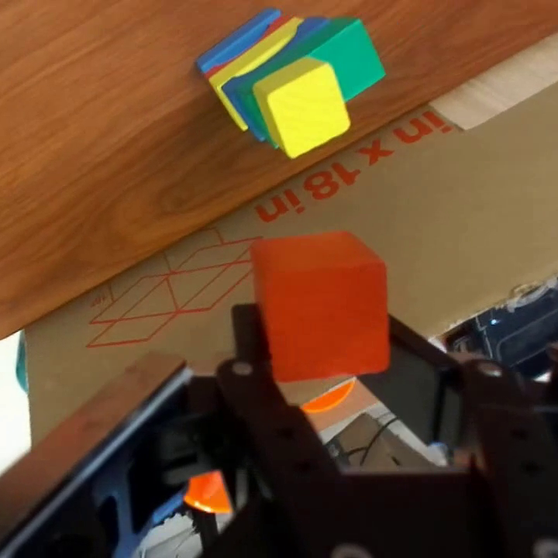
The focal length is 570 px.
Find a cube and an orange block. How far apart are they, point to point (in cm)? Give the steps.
Cube: pixel (301, 101), depth ≈ 24.3 cm
Orange block: pixel (321, 291), depth ≈ 13.9 cm
Difference in the image plane ≈ 8.0 cm
Depth difference = 24.3 - 13.9 = 10.4 cm
Distance = √(difference in the image plane² + depth difference²) = √(8.0² + 10.4²) = 13.1 cm
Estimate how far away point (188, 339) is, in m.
0.392
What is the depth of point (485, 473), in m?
0.088
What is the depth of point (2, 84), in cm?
37.0
